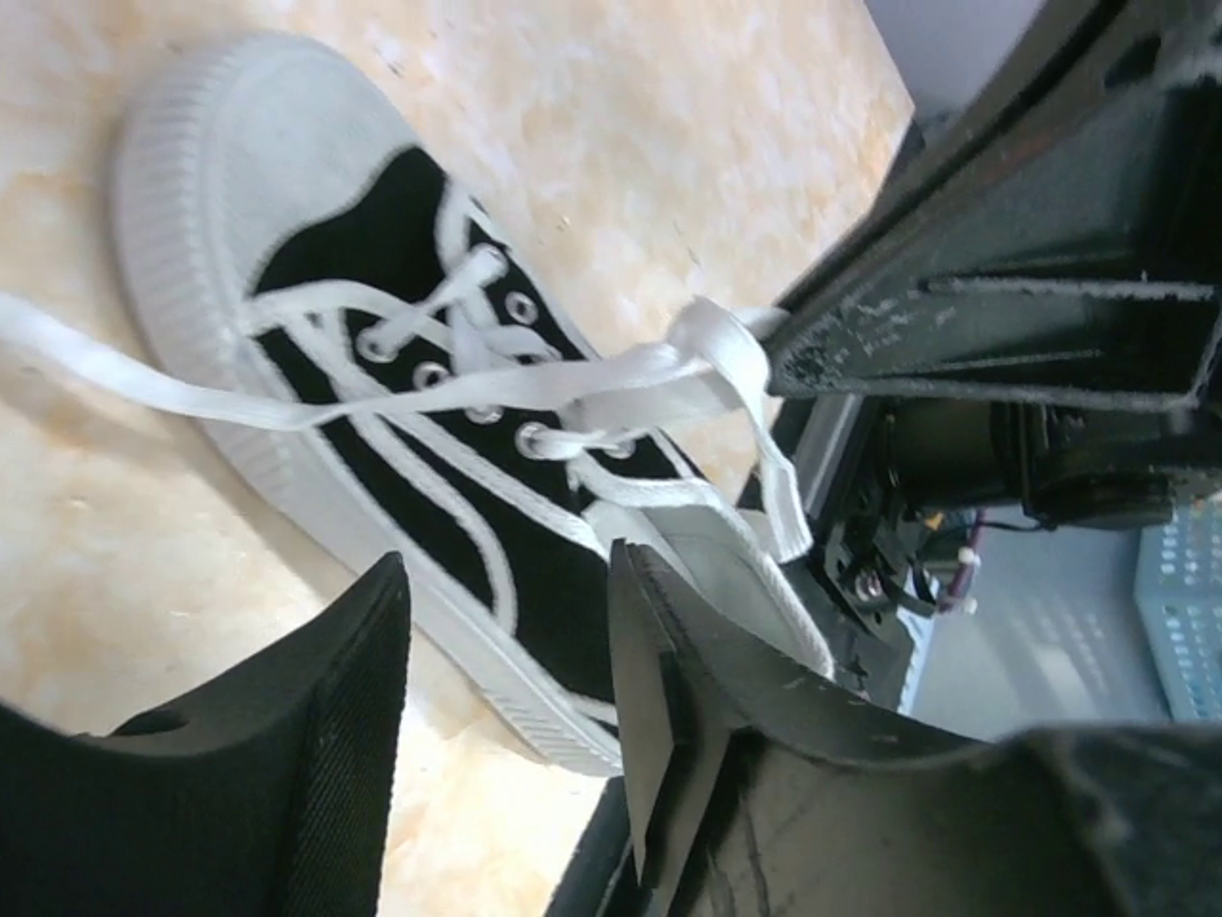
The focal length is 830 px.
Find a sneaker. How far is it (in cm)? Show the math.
Location: (407, 400)
Endpoints: (119, 151), (830, 674)
Size in the image = √((830 − 119)² + (674 − 151)²) = 883 px
Physical size ≈ 23.2 cm
Distance from the camera = focal length × physical size ÷ size in the image = 830 × 23.2 ÷ 883 = 21.8 cm
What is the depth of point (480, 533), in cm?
20.6
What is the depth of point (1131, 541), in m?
0.704
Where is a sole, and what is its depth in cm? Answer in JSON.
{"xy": [182, 295], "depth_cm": 19.2}
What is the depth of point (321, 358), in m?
0.196
